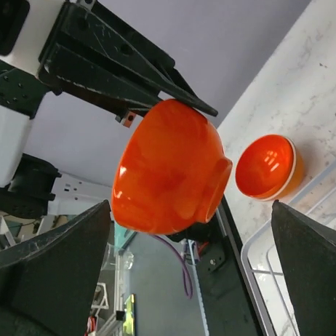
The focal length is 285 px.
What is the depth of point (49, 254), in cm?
8.6
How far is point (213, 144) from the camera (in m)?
0.201
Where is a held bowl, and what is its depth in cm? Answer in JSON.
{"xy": [170, 168], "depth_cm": 18.4}
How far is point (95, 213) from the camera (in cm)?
12.6
